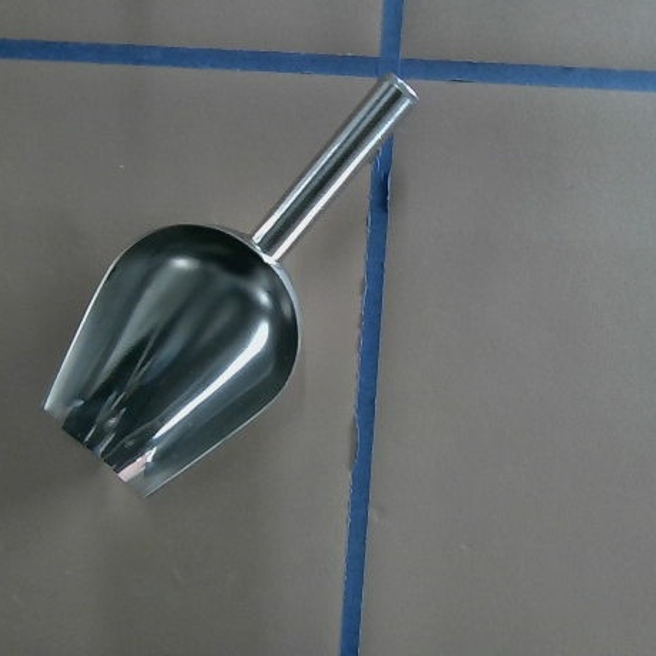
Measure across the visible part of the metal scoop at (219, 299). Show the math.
True span: about 23.2 cm
Endpoints: (92, 450), (404, 82)
Span in the image = sqrt((404 - 92)^2 + (450 - 82)^2) = 482 px
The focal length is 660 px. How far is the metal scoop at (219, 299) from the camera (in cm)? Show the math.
Distance = focal length * true span / span in the image = 660 * 23.2 / 482 = 31.8 cm
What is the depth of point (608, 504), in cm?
34.4
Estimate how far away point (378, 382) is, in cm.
34.4
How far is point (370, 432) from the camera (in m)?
0.346
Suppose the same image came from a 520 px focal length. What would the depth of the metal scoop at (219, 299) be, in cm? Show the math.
Distance = focal length * true span / span in the image = 520 * 23.2 / 482 = 25.0 cm
